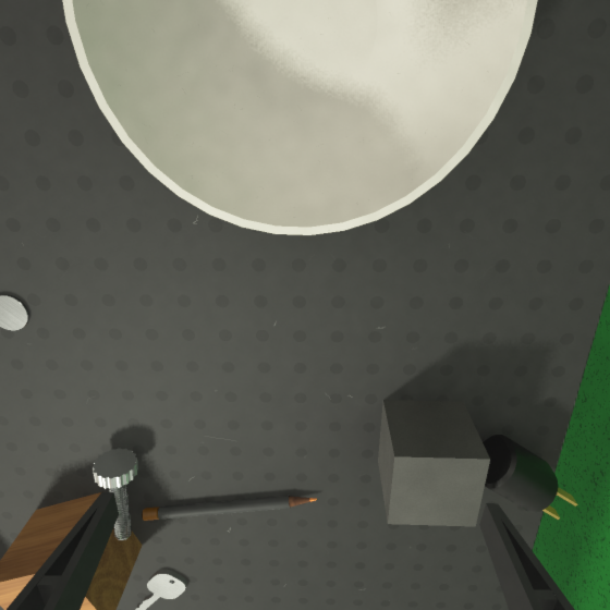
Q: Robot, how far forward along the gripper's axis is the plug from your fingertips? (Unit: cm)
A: about 8.9 cm
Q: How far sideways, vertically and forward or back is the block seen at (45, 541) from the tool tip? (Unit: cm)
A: left by 15.2 cm, down by 14.4 cm and forward by 9.1 cm
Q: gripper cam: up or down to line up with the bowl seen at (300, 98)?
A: up
